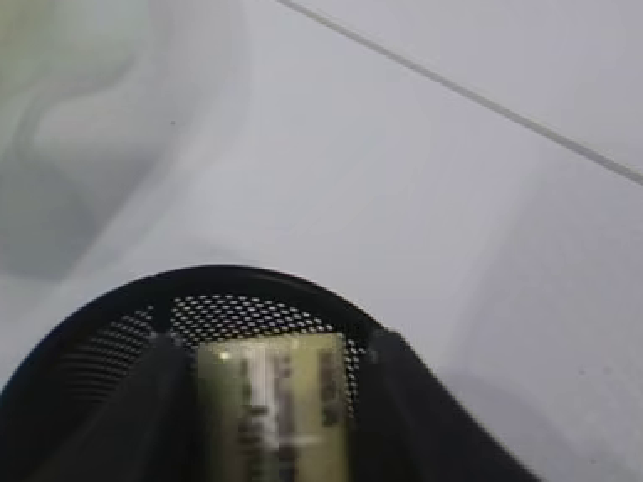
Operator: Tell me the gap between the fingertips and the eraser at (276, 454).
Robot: 1.6 centimeters.
